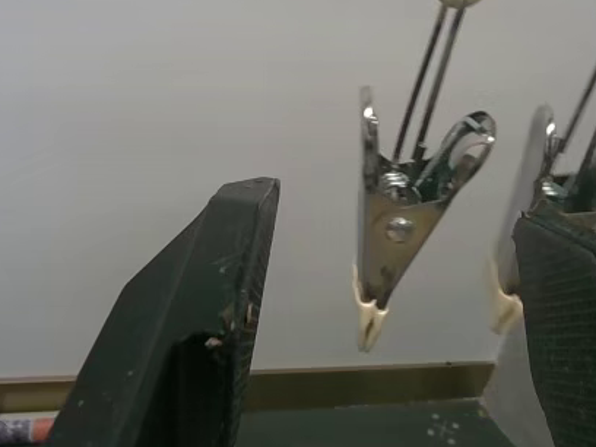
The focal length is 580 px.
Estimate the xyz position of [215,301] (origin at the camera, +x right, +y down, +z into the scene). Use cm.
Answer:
(-0.9, 0.9, 6.8)

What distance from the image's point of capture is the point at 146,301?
0.072m

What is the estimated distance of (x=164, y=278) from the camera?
0.076m

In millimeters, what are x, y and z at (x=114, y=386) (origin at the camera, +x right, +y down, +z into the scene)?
(-18, 17, 62)

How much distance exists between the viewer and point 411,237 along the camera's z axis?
0.634ft

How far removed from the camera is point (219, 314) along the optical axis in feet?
0.218

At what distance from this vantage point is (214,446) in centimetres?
7.3

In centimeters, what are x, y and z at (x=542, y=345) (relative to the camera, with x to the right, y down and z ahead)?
(3.8, 1.9, 8.7)

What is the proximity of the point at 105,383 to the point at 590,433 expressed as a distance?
58 millimetres

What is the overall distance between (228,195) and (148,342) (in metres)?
0.029

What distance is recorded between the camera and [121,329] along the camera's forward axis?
6.9cm

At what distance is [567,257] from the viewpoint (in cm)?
8.1

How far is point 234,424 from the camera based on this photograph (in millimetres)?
77

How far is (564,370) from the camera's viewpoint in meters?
0.079
